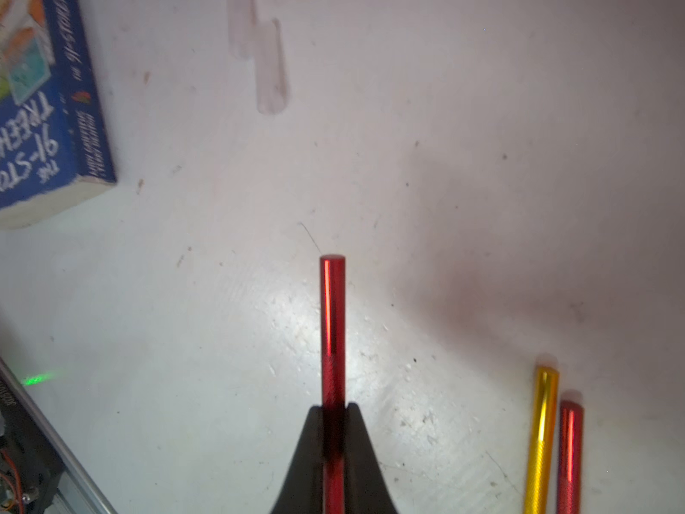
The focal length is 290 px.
Operator: What's the distance from my viewpoint to the dark red carving knife seen at (332,320)?
[A] 19.8 centimetres [B] 30.3 centimetres [C] 8.5 centimetres [D] 13.0 centimetres
Robot: [C]
Operator: What's the distance from my viewpoint to pixel (276,345)?
[A] 16.8 centimetres [B] 34.1 centimetres
Robot: [A]
Operator: What's the distance from my viewpoint to pixel (278,73)?
[A] 41.2 centimetres [B] 25.1 centimetres [C] 15.3 centimetres [D] 67.7 centimetres
Robot: [C]
Operator: What's the distance from my viewpoint to pixel (427,195)?
[A] 40.1 centimetres [B] 13.3 centimetres [C] 23.1 centimetres
Robot: [B]
Operator: What's the distance from my viewpoint to pixel (32,184)?
[A] 12.2 centimetres [B] 18.6 centimetres
Robot: [B]
